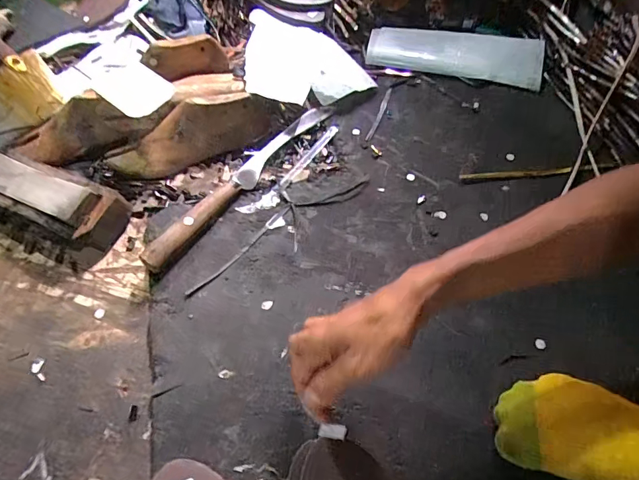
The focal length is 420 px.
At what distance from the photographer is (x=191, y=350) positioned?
50.0 centimetres

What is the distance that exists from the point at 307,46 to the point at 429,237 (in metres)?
0.423

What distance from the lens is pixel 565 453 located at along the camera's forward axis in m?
0.415

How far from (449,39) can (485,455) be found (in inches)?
26.49

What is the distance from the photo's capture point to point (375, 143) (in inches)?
25.89

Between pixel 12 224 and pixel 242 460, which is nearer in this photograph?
pixel 242 460

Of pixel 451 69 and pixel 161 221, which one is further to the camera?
pixel 451 69

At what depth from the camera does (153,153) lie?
0.624m

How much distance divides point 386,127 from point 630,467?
20.10 inches

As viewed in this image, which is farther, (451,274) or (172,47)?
(172,47)

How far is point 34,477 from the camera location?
0.454 meters

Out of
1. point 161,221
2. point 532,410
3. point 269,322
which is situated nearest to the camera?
point 532,410

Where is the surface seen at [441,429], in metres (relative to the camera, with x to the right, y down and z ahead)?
(0.132, 0.204, 0.465)

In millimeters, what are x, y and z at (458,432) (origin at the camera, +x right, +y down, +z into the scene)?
(150, 207, 464)

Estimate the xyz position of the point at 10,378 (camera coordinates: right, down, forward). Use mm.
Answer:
(-364, 162, 501)

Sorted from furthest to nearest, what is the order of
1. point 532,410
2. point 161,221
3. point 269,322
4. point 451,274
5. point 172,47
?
point 172,47 > point 161,221 > point 269,322 > point 532,410 > point 451,274

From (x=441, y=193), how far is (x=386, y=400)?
0.293 meters

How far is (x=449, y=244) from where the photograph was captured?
0.560 metres

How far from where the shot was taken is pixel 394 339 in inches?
13.05

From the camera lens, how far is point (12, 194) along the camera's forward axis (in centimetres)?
56.7

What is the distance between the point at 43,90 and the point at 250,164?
363 mm

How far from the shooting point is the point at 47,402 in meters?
0.486

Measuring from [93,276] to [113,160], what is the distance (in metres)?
0.179
